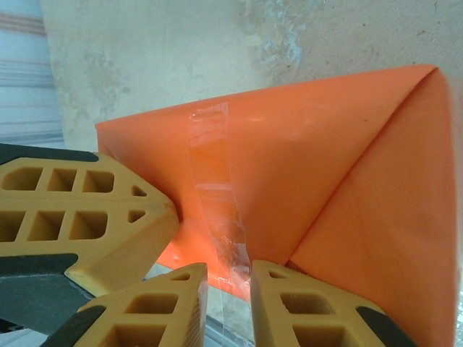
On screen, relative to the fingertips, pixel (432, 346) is lower.
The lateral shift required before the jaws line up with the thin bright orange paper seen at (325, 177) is 2.2 cm right.
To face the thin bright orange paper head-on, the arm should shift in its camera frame up.
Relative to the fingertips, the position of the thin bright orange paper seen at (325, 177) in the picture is higher.
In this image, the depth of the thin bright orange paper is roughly 6.7 cm.
